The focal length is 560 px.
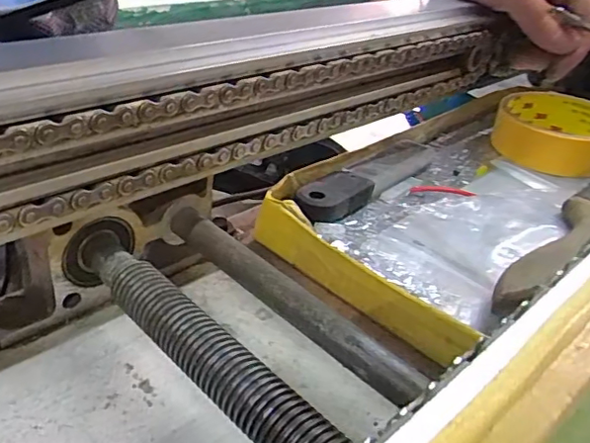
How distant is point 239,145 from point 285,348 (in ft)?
0.303

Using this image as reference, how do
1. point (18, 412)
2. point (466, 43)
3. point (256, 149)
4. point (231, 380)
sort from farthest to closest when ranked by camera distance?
point (466, 43)
point (256, 149)
point (18, 412)
point (231, 380)

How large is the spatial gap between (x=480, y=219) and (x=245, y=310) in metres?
0.139

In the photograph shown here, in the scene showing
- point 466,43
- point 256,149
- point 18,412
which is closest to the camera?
point 18,412

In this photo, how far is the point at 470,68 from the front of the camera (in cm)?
38.9

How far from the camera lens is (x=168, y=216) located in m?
0.264

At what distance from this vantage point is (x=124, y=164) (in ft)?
0.696

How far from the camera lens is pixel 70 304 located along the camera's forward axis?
0.242m

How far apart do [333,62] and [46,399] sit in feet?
0.646

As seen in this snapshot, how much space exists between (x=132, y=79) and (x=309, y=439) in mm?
141

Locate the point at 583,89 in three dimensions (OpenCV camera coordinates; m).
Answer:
(0.301, -0.138, 0.601)

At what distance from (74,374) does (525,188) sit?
0.937 ft

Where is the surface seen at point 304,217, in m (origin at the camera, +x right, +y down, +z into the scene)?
(0.005, -0.002, 0.278)

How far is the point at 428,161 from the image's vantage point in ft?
1.259

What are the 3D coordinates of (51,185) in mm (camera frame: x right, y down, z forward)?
(-87, -13, 195)

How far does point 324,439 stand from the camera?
0.544 ft

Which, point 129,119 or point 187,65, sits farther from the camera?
point 187,65

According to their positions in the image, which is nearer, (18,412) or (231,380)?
(231,380)

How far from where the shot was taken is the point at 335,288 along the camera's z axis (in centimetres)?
26.3

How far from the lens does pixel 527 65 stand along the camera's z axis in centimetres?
40.3

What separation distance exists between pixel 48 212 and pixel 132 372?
0.074 m

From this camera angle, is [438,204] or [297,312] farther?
[438,204]

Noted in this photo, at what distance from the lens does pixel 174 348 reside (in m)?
0.196
